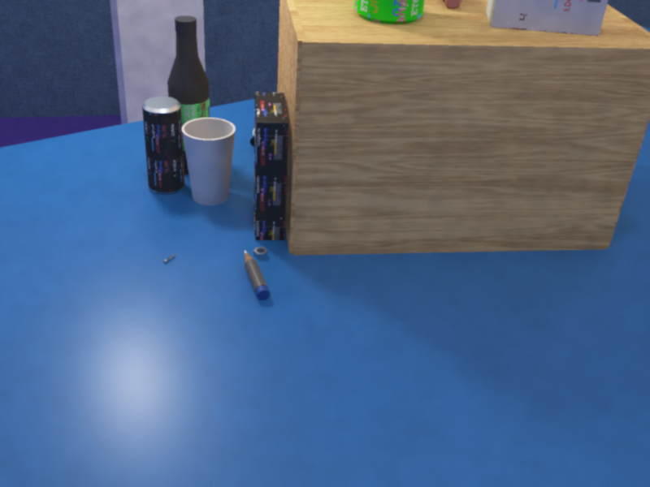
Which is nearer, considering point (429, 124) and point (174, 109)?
point (429, 124)

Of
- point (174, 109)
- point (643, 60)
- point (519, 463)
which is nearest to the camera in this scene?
point (519, 463)

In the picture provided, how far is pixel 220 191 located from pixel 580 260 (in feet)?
1.665

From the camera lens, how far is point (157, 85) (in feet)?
8.098

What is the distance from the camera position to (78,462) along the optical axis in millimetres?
691

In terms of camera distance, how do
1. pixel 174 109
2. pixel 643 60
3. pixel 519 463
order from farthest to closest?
pixel 174 109
pixel 643 60
pixel 519 463

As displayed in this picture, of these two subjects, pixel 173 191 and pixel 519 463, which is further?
pixel 173 191

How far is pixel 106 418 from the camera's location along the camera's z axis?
2.417 ft

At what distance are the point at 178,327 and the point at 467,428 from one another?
0.338 m

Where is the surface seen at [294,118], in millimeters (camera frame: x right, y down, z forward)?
(-36, -148, 892)

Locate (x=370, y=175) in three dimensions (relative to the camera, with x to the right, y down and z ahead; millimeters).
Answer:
(56, -84, 941)

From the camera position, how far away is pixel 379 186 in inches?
37.42

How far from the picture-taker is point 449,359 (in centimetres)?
83.8

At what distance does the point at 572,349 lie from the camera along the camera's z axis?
34.09 inches

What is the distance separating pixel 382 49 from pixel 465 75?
0.106 meters

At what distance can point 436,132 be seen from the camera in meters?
0.919

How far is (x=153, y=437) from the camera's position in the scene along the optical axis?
0.720m

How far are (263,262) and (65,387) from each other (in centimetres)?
30.3

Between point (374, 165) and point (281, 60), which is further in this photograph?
point (281, 60)

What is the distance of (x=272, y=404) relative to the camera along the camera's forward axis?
0.765 meters

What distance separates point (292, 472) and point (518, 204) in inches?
19.18

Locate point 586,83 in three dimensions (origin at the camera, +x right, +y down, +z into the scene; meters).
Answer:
(0.313, -0.192, 0.906)

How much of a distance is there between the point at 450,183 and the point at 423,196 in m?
0.038
